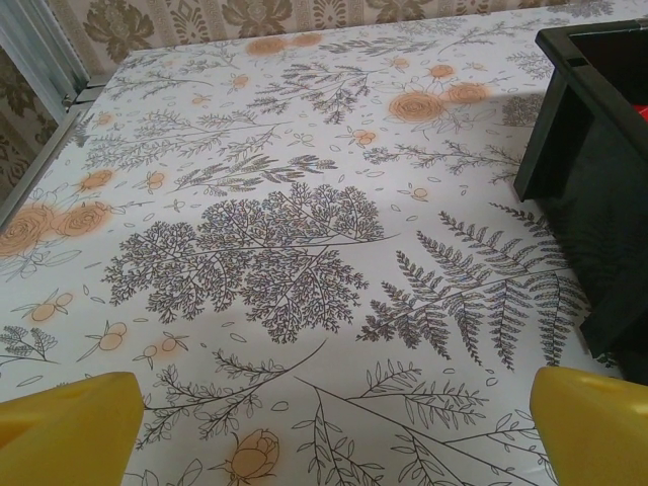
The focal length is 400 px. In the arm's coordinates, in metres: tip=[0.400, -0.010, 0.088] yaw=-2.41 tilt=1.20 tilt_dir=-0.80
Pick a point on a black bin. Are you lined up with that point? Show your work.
Black bin: pixel (583, 167)
Going straight down, the gripper lands at: (352, 465)
Offset right in the picture ~ 0.109 m
Offset up in the picture ~ 0.102 m
Picture right, in the arm's axes = (cos(yaw), sin(yaw)) = (cos(-2.41), sin(-2.41)) = (-0.744, -0.668)
Picture up, in the arm's axes = (-sin(yaw), cos(yaw)) = (0.668, -0.744)
Move = offset right * picture right + offset up * picture up = 0.109 * (-0.744, -0.668) + 0.102 * (0.668, -0.744) = (-0.013, -0.149) m
Goal = tip + move = (0.400, -0.010) + (-0.013, -0.149) = (0.387, -0.159) m
Length of the move = sqrt((-0.013)**2 + (-0.149)**2) = 0.150 m
Lined up (within 0.02 m)? 0.150 >= 0.02, so no
